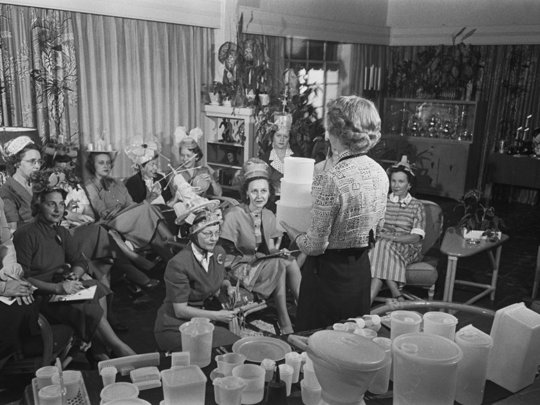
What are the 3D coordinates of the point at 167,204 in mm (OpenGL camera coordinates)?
(-869, -16, -4644)

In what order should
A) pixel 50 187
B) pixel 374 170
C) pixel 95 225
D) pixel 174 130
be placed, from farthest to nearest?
pixel 174 130
pixel 95 225
pixel 50 187
pixel 374 170

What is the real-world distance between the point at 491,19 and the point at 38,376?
7.64m

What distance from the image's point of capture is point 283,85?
23.3 ft

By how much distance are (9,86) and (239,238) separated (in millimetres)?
2078

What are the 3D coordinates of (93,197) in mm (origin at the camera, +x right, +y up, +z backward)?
(-1352, 34, -4212)

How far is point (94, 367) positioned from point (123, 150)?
8.23ft

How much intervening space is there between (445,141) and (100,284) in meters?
6.01

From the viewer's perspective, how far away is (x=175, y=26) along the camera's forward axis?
5.52 meters

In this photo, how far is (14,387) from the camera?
2951 mm

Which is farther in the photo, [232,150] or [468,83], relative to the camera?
[468,83]

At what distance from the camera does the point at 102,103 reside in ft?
16.2

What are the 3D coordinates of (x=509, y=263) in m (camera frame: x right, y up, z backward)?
(2.32, -0.59, -5.28)

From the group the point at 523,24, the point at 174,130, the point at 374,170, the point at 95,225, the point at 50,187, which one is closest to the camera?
the point at 374,170

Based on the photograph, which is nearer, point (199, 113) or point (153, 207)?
point (153, 207)

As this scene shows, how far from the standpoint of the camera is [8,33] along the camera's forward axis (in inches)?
162

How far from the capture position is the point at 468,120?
8019 mm

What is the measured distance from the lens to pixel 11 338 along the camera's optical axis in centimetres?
282

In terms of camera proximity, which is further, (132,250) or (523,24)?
(523,24)

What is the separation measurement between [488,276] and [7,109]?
14.1 feet

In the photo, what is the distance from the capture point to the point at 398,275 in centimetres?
400

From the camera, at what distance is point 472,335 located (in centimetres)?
160

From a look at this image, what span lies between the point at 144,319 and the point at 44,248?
41.9 inches
